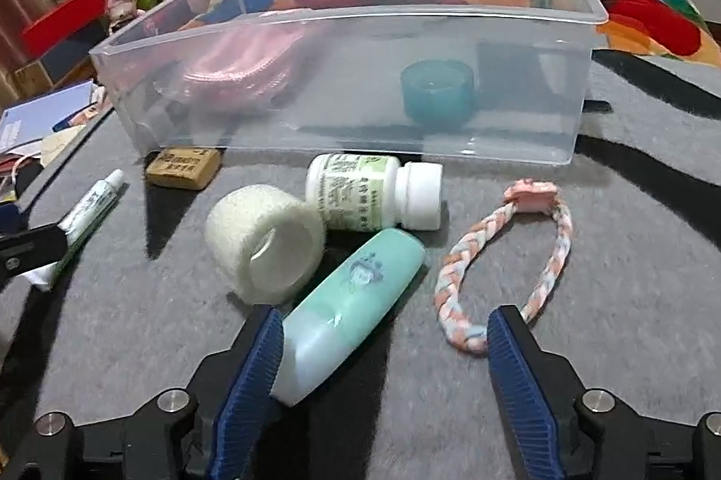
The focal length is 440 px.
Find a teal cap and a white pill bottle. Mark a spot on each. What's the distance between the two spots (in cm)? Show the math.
Teal cap: pixel (437, 88), depth ≈ 17.5 cm
White pill bottle: pixel (373, 191), depth ≈ 15.4 cm
Offset across the image ≈ 5.0 cm
Depth offset = 17.5 - 15.4 = 2.1 cm
Distance = sqrt(offset across the image^2 + depth offset^2) = sqrt(5.0^2 + 2.1^2) = 5.4 cm
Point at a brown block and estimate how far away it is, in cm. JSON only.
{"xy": [183, 166], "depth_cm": 21.3}
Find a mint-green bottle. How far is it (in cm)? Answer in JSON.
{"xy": [348, 305], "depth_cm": 13.5}
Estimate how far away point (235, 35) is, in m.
0.176
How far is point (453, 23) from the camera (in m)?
0.151
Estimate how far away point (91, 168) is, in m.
0.249
